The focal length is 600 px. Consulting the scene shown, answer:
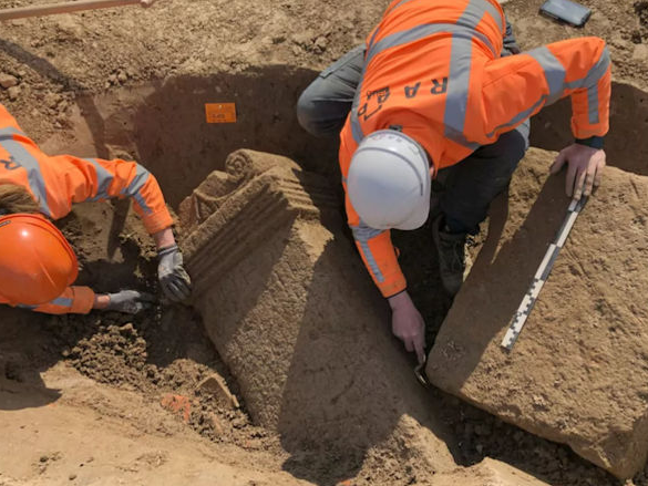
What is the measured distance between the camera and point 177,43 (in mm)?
4021

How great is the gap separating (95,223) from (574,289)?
2.88 m

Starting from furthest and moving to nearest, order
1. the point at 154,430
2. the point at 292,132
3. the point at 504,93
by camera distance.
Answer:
the point at 292,132 > the point at 154,430 > the point at 504,93

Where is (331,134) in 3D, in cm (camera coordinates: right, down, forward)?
(5, -65, 359)

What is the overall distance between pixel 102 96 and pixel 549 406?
3322 mm

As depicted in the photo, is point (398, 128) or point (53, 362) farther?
point (53, 362)

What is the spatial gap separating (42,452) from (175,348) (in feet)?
3.63

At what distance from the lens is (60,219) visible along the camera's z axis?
384 cm

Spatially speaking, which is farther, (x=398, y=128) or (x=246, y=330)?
(x=246, y=330)

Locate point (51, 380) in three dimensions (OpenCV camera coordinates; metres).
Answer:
(-1.60, 0.81, 3.53)

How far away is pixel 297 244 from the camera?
3291mm

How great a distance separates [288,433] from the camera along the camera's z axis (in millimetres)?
3204

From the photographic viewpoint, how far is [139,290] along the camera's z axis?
3.93 metres

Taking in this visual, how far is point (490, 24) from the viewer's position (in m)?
2.95

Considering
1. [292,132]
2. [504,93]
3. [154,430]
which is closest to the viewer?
[504,93]

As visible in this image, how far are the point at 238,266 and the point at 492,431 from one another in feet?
5.45

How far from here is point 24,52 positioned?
4101 millimetres

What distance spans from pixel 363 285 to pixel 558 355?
3.48ft

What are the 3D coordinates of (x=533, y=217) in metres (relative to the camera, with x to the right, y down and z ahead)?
(1.05, -0.13, 3.03)

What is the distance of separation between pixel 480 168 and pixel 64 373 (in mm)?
2672

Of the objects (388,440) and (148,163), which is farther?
(148,163)

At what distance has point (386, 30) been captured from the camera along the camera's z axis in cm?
304

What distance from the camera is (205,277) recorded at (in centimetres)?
368
